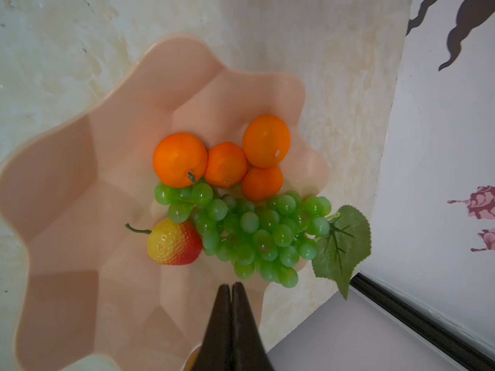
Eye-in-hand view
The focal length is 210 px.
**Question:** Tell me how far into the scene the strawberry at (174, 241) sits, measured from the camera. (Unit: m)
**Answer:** Approximately 0.178 m

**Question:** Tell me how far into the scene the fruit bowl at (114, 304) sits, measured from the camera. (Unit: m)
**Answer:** Approximately 0.164 m

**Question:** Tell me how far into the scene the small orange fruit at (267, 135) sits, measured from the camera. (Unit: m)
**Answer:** Approximately 0.173 m

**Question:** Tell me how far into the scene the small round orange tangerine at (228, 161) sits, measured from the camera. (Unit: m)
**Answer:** Approximately 0.182 m

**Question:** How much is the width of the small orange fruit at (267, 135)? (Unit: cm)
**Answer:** Approximately 4.3 cm

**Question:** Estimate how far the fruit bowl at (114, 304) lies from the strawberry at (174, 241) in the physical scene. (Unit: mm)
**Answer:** Approximately 62 mm

